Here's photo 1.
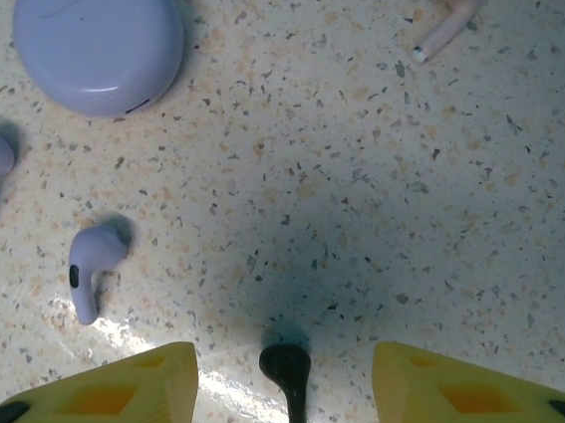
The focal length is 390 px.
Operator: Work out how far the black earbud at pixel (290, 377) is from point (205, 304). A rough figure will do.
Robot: Close to 4 cm.
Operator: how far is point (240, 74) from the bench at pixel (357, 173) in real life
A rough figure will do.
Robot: About 5 cm apart.
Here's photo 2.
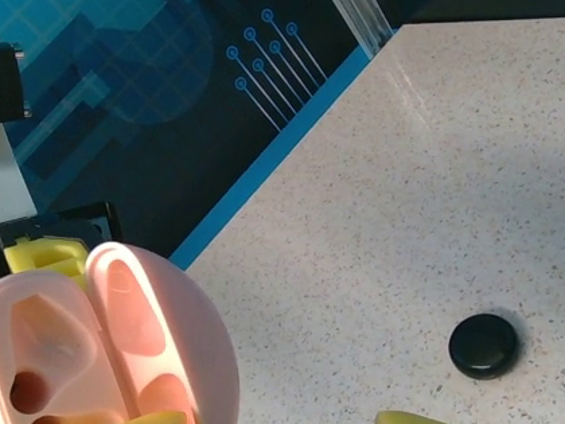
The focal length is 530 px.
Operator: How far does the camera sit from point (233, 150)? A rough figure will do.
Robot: Roughly 78 cm from the viewpoint.
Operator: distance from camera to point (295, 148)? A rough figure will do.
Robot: It's about 73 cm away.
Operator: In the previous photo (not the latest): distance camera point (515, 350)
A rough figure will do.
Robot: Roughly 13 cm.
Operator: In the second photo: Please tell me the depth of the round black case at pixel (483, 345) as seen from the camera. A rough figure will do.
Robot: About 37 cm.
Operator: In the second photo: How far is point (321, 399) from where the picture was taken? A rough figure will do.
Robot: Roughly 44 cm from the viewpoint.
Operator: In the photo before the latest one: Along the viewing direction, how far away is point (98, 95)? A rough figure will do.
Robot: Depth: 11 cm.
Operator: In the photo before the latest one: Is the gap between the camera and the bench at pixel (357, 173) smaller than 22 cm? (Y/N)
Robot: Y.
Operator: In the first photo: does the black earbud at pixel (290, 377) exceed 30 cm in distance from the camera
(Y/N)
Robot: N.
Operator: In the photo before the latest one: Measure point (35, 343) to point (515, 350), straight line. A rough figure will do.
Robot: Around 16 cm, point to point.
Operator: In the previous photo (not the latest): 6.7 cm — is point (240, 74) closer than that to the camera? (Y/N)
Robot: N.
